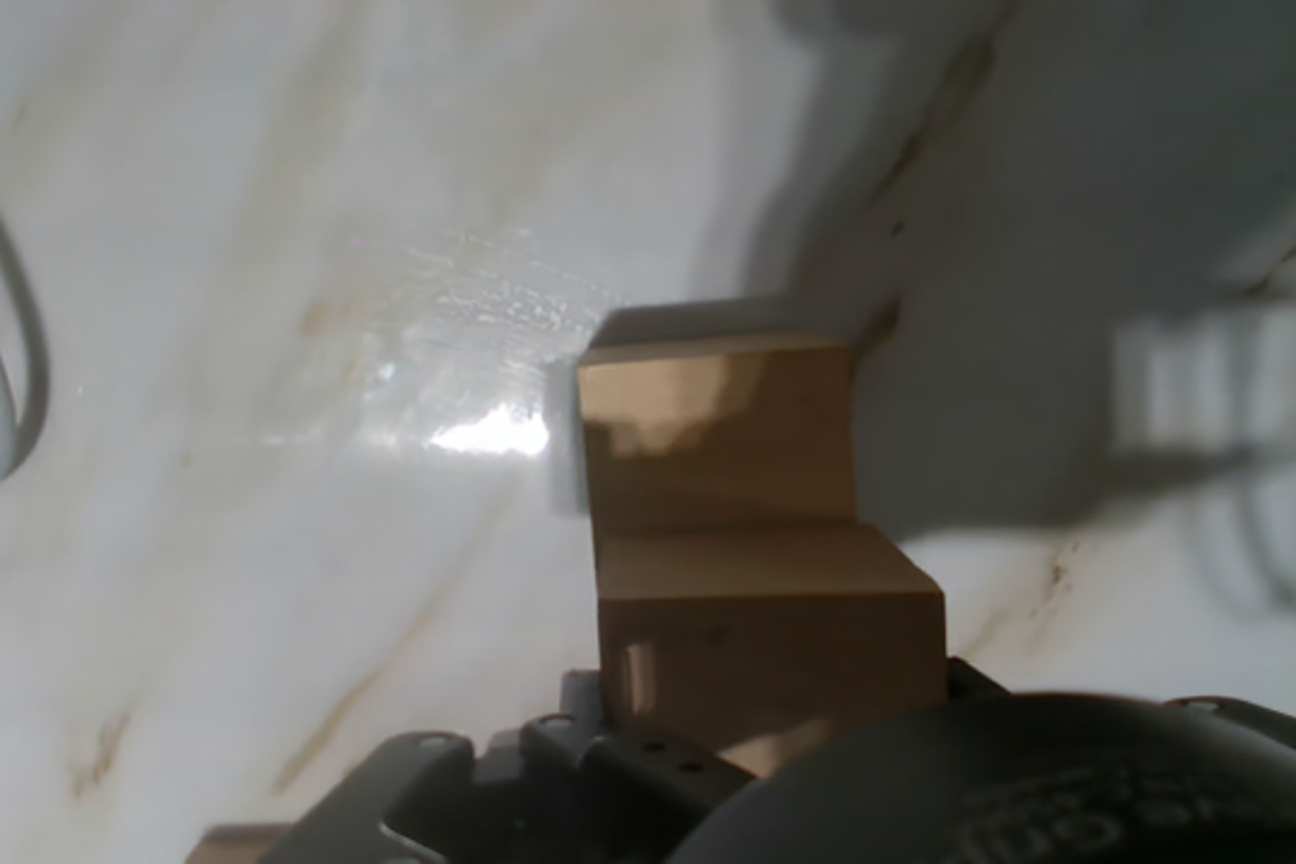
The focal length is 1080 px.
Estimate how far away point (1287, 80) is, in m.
0.280
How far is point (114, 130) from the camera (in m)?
0.295
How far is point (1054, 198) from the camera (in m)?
0.287
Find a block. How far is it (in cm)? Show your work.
Pixel: (769, 627)
Edge pixels: (603, 660), (943, 641)
Size in pixels = sqrt((943 - 603)^2 + (660 - 641)^2) = 341 px
Real size: about 5.3 cm
Depth = focal length * real size / size in pixels = 1080 * 5.3 / 341 = 16.8 cm
